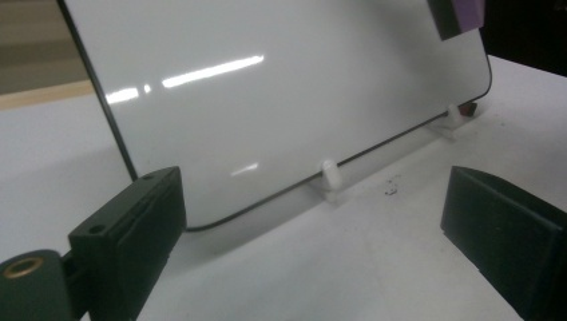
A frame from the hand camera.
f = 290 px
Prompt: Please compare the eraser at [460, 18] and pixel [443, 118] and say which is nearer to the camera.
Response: The eraser at [460, 18]

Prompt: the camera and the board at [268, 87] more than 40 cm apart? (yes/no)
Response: No

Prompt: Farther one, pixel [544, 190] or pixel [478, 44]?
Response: Pixel [478, 44]

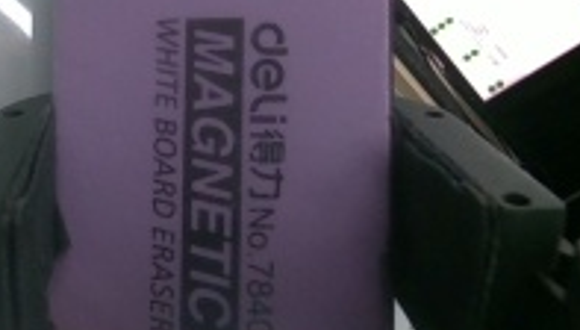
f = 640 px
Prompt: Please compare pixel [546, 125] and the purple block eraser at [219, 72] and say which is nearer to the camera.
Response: The purple block eraser at [219, 72]

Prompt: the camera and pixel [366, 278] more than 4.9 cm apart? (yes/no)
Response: Yes

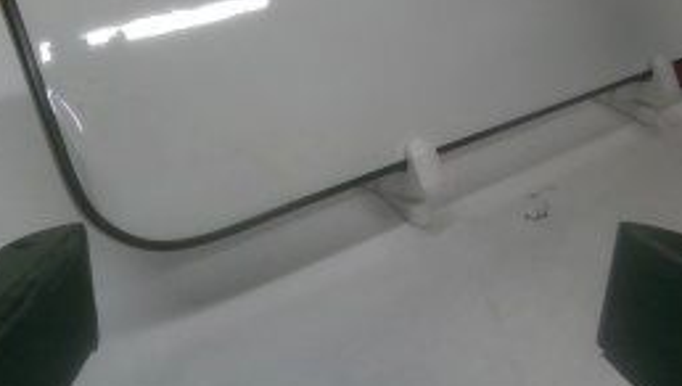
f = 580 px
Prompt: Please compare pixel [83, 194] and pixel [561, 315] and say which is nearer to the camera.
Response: Pixel [83, 194]

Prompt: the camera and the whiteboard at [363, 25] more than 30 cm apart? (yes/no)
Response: No

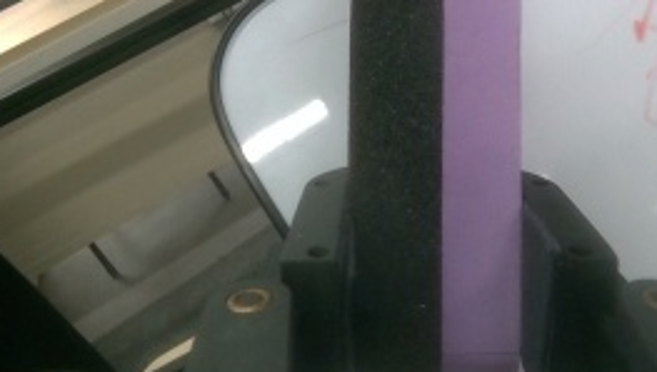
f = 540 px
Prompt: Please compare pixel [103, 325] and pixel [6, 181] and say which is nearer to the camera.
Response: Pixel [6, 181]

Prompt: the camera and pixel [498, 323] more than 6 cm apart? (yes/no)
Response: Yes

